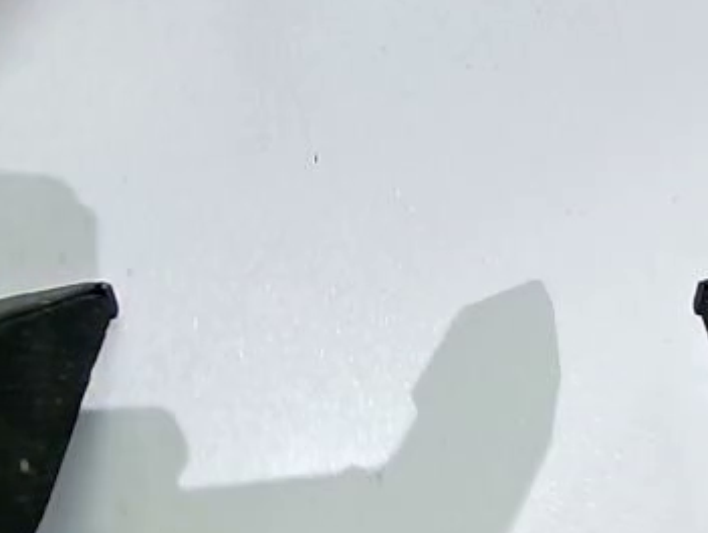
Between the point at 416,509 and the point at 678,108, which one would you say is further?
the point at 678,108

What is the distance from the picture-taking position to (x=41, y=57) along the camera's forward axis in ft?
0.37

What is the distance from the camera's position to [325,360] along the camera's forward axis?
0.367ft

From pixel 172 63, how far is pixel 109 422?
0.214ft

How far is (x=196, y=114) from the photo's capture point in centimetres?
11.6

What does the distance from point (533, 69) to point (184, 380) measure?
3.90 inches

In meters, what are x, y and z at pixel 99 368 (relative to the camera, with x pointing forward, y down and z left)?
(0.102, 0.017, 0.041)

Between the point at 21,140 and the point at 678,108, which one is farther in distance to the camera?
the point at 678,108

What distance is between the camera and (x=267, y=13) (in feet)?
0.40

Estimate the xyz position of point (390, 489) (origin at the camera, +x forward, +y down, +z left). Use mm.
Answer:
(109, 40, -7)

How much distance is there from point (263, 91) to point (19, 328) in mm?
62

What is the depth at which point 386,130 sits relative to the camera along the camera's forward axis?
12.4 centimetres

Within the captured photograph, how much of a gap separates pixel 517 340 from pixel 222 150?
68mm

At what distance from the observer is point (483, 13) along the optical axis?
136 millimetres

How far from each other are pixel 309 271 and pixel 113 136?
0.04 m

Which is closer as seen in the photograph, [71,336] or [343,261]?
[71,336]

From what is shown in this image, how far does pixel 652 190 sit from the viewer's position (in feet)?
0.45

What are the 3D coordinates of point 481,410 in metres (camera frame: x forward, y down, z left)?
(0.116, 0.028, -0.024)

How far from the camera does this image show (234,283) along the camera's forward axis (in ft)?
0.36

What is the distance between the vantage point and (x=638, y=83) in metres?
0.14
